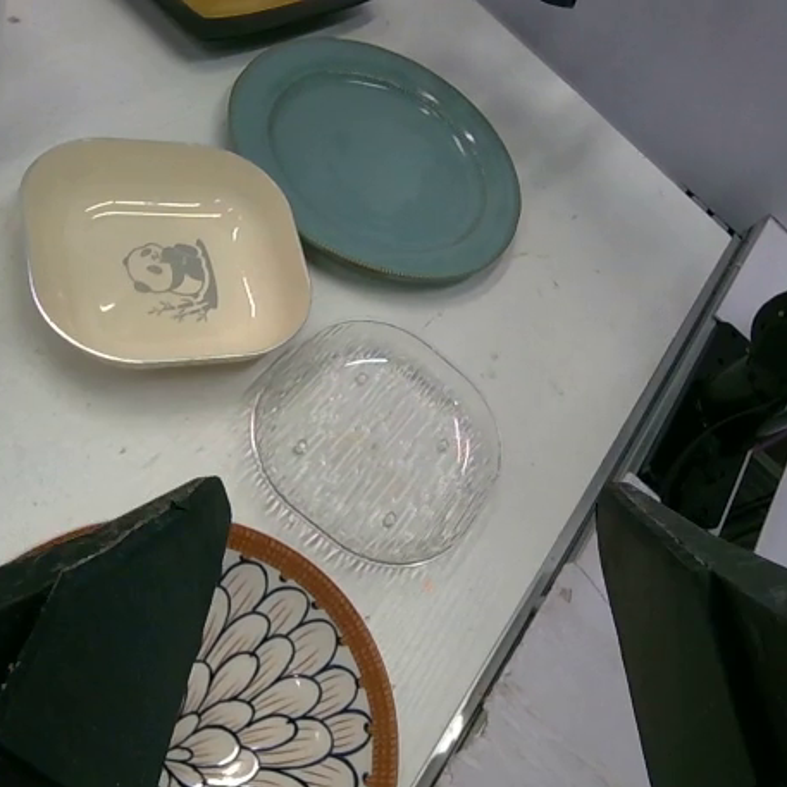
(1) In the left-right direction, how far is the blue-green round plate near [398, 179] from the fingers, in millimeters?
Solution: 23 mm to the left
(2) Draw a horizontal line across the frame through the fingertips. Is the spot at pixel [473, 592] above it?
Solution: no
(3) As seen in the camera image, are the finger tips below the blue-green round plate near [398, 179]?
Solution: yes
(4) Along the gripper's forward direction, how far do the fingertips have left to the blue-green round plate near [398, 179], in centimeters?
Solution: 37.5 cm
